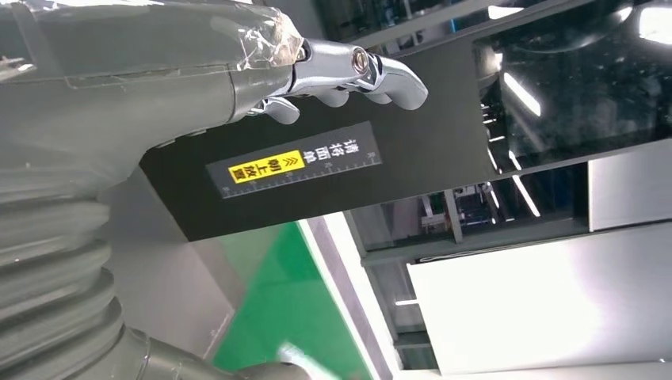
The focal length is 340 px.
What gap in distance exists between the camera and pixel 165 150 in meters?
0.402
